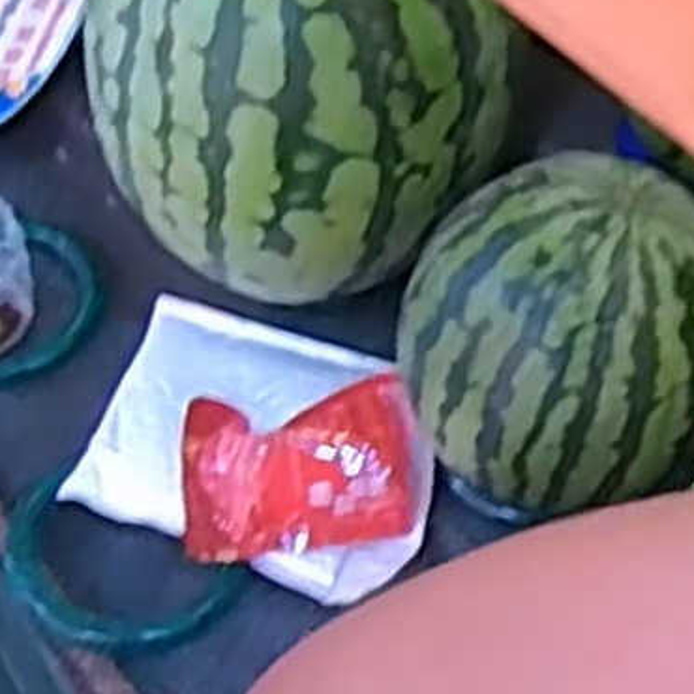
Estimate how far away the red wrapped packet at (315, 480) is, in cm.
81.9
